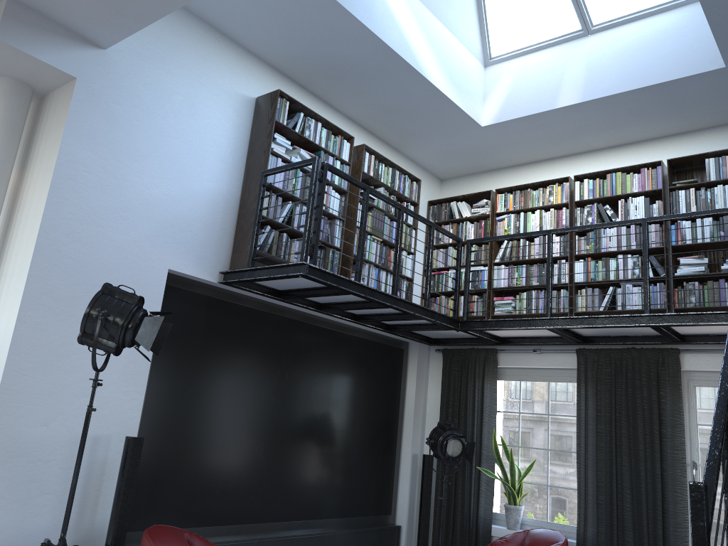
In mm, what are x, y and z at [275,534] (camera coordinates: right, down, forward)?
(-761, 2464, 5417)

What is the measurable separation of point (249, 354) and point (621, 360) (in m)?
3.46

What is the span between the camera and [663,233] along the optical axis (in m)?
5.85

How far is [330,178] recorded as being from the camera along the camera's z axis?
19.2 ft

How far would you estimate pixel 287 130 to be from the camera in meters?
5.51

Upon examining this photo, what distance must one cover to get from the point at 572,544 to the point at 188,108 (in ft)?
16.9

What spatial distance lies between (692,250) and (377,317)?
2989 mm

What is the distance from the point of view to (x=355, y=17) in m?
4.99

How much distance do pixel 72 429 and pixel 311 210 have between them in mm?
2162

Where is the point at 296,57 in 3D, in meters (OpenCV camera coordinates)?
(-0.61, -1.69, 5.63)

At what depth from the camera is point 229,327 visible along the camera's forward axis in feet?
17.3

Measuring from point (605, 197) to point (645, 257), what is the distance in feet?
3.90

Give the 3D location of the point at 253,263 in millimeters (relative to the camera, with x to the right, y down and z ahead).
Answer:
(-863, 122, 4919)

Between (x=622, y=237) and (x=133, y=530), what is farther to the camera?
(x=622, y=237)

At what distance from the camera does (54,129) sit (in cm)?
431

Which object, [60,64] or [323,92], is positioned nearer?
[60,64]

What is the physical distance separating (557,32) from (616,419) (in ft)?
12.3

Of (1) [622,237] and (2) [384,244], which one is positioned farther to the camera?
(2) [384,244]

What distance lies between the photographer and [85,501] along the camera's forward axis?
160 inches

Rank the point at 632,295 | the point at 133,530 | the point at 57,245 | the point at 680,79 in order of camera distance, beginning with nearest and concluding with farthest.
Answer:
the point at 57,245 → the point at 133,530 → the point at 680,79 → the point at 632,295

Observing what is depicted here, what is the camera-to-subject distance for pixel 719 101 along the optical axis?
18.5 ft

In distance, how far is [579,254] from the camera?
6277mm

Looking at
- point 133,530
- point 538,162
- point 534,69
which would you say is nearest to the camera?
point 133,530
